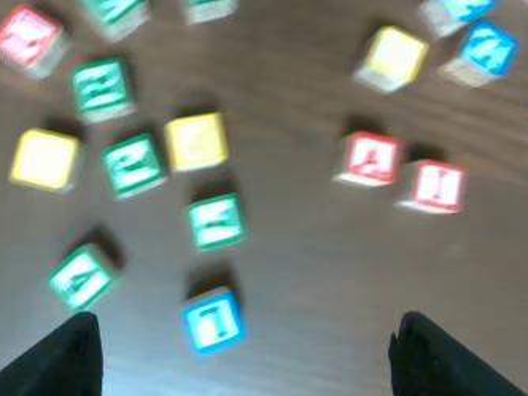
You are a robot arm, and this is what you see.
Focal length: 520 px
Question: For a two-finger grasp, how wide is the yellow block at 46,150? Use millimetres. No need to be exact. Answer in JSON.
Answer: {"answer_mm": 34}

